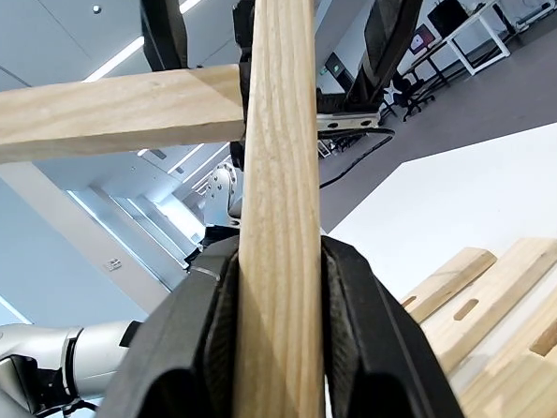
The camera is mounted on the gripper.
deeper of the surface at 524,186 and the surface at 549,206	The surface at 524,186.
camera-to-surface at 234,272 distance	0.07 m.
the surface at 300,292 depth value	0.07 m.
